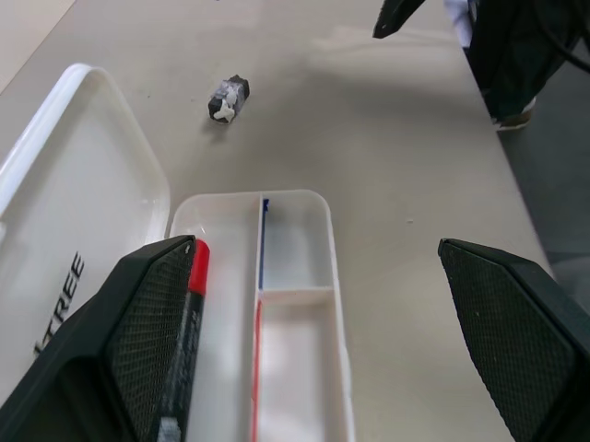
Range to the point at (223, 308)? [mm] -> Approximately 196 mm.
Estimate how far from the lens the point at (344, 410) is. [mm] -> Roughly 164 mm.
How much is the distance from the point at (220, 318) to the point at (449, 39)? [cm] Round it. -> Close to 34 cm.
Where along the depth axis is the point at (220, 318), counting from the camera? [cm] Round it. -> 19 cm.
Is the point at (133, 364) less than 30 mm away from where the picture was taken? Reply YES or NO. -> NO
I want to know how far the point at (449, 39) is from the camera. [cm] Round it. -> It's roughly 35 cm from the lens.
